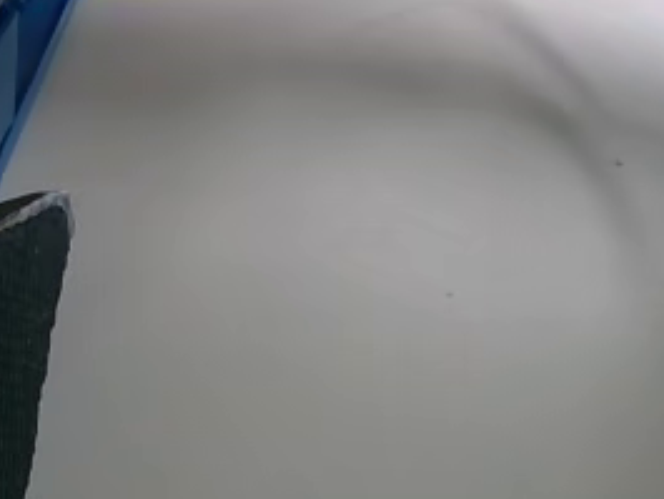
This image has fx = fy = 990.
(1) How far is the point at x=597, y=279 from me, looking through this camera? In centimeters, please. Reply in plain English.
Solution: The point at x=597, y=279 is at a depth of 21.7 cm.
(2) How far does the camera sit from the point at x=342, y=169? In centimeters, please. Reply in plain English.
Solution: Looking through the camera, the point at x=342, y=169 is about 22.7 cm away.
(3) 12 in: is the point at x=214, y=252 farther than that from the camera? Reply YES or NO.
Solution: NO.
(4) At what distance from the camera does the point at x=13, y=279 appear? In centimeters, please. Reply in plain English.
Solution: Measured from the camera, the point at x=13, y=279 is 8.8 cm away.
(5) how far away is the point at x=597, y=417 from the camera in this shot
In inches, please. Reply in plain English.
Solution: The depth of the point at x=597, y=417 is 7.4 in.
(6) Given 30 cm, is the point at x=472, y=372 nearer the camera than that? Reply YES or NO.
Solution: YES.
